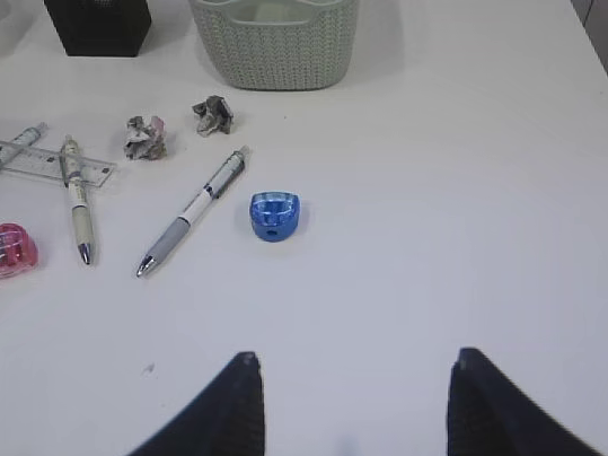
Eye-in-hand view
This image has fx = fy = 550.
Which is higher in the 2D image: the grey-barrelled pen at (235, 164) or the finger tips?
The grey-barrelled pen at (235, 164)
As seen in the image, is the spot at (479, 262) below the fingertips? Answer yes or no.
No
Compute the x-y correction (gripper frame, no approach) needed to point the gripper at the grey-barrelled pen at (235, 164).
9.2 cm left, 5.4 cm down
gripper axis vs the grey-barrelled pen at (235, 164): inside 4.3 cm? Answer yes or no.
No
